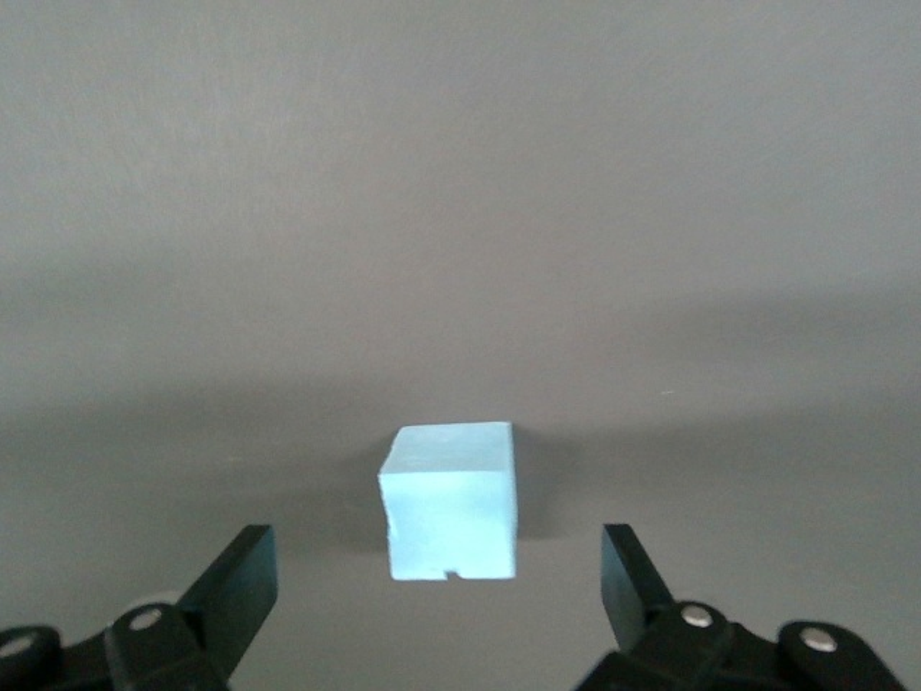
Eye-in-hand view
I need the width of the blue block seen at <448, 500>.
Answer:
2.5 inches.
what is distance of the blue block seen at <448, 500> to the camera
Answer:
10.3 inches.
